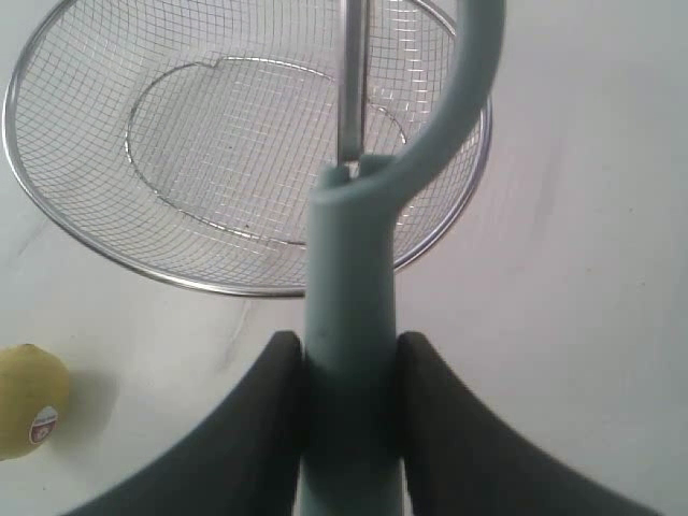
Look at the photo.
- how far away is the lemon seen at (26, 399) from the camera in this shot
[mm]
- ~303 mm
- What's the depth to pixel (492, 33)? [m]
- ~0.10 m
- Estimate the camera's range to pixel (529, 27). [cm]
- ~35 cm
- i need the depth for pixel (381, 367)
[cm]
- ~11 cm
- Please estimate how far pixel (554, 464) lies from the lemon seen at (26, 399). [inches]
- ~13 in
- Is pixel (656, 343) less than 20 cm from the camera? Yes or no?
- no
